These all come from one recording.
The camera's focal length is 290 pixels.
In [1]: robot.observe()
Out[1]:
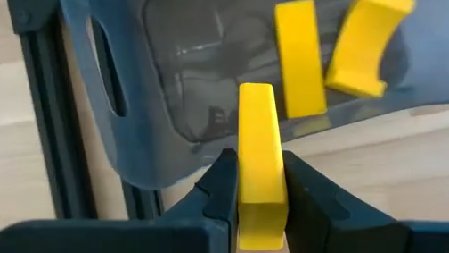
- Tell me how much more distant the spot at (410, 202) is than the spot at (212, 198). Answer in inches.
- 5.3 inches.
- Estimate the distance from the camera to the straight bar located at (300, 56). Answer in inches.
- 7.4 inches.
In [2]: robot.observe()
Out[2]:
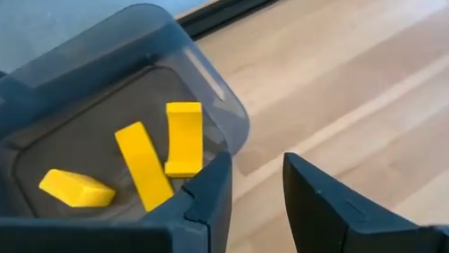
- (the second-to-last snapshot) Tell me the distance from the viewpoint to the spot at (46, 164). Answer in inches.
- 8.7 inches.
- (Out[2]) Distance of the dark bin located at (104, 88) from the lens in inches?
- 11.1 inches.
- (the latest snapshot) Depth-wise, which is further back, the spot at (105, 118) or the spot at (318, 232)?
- The spot at (105, 118).
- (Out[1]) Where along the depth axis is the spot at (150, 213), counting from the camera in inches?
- 8.3 inches.
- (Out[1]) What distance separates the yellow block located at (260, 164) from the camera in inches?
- 3.6 inches.
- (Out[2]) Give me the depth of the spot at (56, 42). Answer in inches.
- 47.5 inches.
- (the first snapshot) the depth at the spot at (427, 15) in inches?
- 7.7 inches.
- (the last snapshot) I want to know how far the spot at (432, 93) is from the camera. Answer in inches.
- 11.5 inches.
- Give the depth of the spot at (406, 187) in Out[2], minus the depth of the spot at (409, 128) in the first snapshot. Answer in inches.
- 2.6 inches.
